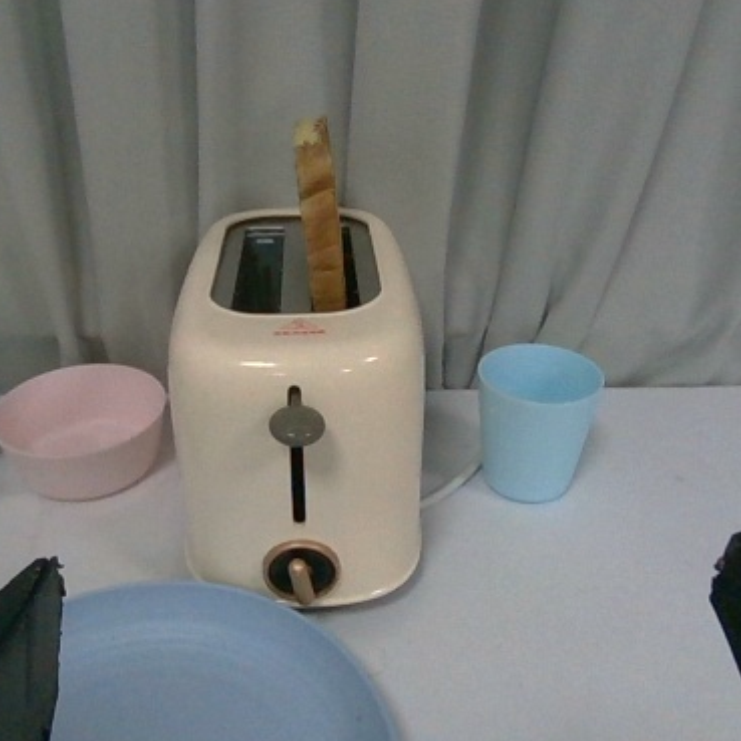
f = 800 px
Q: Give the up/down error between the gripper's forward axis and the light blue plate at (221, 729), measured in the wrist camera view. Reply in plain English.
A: Viewed through the wrist-mounted camera, the light blue plate at (221, 729) is displaced vertically from the gripper's boresight by 255 millimeters down.
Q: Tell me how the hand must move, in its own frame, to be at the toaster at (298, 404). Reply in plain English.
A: Using the gripper's own axes, the move from the fingertips to the toaster at (298, 404) is 6 millimeters left, 118 millimeters down and 229 millimeters forward.
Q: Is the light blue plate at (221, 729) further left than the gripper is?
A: Yes
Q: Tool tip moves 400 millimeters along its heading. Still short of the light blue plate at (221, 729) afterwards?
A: No
